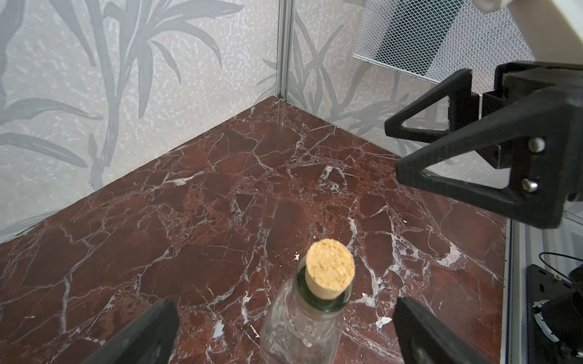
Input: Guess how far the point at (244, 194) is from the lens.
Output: roughly 48.7 centimeters
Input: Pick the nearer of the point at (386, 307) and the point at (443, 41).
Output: the point at (386, 307)
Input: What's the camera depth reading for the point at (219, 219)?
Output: roughly 43.9 centimeters
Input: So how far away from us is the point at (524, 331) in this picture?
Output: roughly 35.8 centimeters
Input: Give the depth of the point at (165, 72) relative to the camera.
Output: roughly 49.1 centimeters
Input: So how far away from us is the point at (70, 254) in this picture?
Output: roughly 36.4 centimeters
